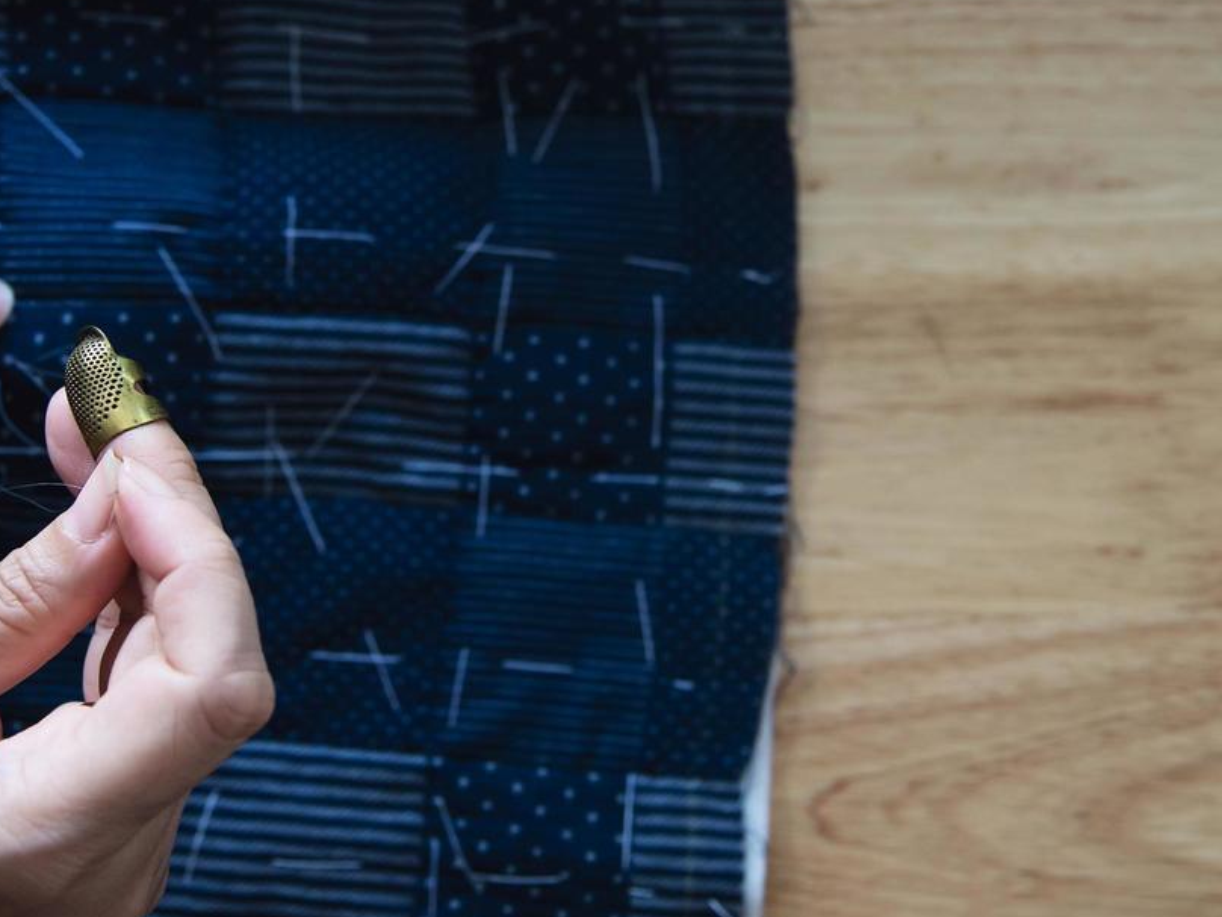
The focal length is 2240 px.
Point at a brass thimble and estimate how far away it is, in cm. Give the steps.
Pixel: (106, 391)
Opposite edges: (80, 330), (124, 432)
Size in the image = √((124 − 80)² + (432 − 330)²) = 111 px
True size ≈ 2.1 cm
Depth = focal length × true size / size in the image = 2240 × 2.1 / 111 = 42.4 cm
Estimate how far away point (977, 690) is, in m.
0.542
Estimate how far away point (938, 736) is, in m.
0.541
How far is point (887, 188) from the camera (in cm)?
55.6
